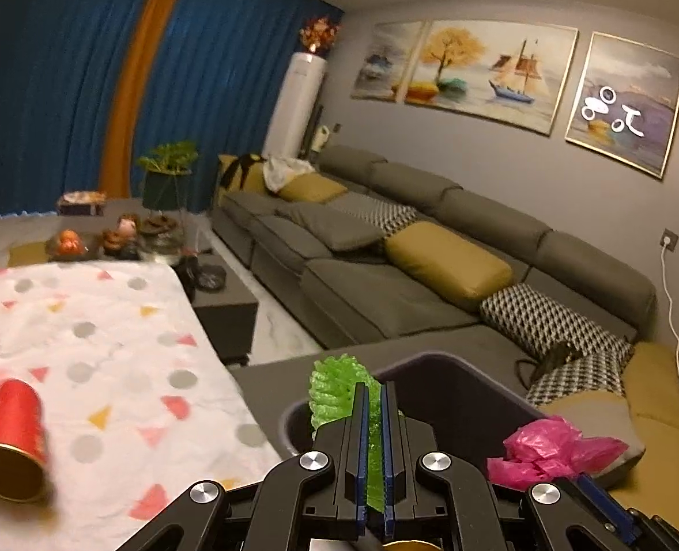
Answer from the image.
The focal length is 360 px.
Query: Is it the point at (652, 282) or the point at (598, 462) that's farther from the camera? Return JSON.
Result: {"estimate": "point at (652, 282)"}
Query: Is the point at (287, 499) less than 9 centimeters away from where the picture was taken? Return JSON.
Result: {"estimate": true}
Query: What is the Euclidean distance between the point at (303, 144) and the point at (652, 282) in cm? Return JSON.
Result: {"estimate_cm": 309.1}
